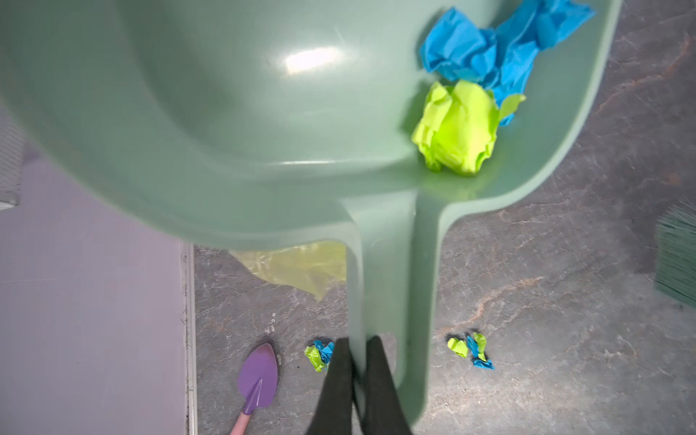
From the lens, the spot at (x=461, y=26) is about 8.9 centimeters away.
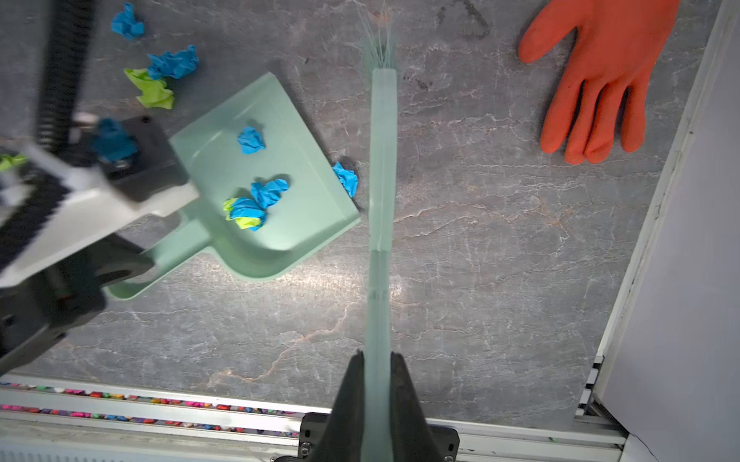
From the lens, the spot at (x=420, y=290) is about 28.8 centimeters away.
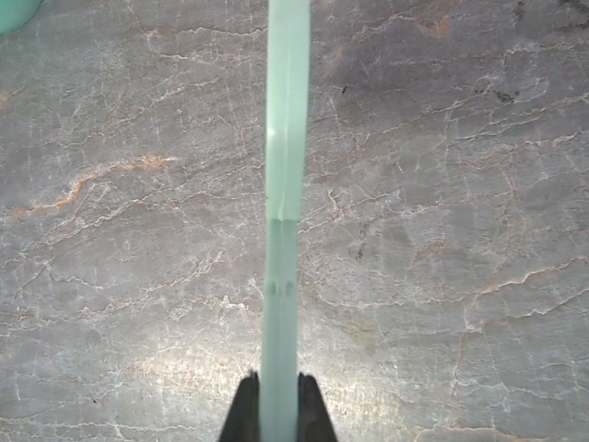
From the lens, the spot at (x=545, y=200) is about 26.3 centimeters away.
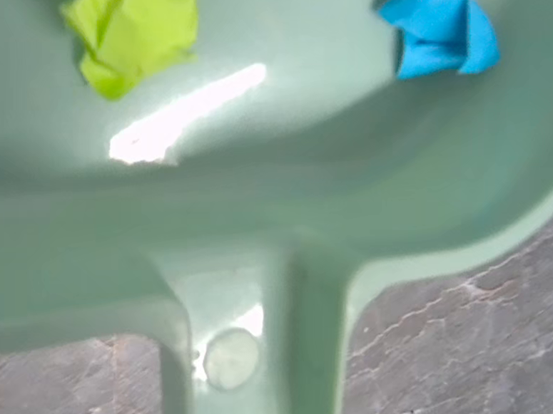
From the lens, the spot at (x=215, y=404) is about 7.5 centimeters away.
